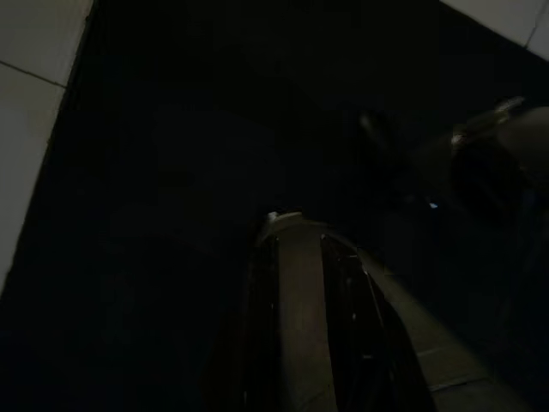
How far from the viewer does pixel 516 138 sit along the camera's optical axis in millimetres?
268

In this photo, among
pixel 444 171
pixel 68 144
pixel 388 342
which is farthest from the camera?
pixel 68 144

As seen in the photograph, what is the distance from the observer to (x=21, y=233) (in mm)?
500

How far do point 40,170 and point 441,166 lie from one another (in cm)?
52.2

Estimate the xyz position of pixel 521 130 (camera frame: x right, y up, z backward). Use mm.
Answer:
(188, 58, -268)

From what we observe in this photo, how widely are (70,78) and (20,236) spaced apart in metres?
0.24

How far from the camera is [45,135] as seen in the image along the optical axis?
1.636 feet

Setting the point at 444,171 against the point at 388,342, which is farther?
the point at 444,171

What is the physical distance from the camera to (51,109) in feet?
1.64

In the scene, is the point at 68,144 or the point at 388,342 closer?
the point at 388,342

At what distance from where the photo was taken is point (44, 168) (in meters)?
0.50

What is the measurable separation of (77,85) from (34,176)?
144 millimetres

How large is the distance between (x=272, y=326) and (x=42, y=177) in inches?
21.53

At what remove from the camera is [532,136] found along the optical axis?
10.22 inches

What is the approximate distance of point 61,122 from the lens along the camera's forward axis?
19.64 inches

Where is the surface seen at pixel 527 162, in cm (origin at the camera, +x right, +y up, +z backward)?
(18.7, 3.2, -26.0)

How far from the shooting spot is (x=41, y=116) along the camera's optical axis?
496mm

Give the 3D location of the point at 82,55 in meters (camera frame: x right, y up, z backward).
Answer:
(-0.277, 0.214, -0.497)

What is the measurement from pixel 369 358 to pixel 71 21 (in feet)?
1.98

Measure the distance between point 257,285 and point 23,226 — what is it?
550 mm

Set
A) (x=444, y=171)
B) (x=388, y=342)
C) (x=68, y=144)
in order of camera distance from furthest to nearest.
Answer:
(x=68, y=144)
(x=444, y=171)
(x=388, y=342)

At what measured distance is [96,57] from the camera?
0.50 meters
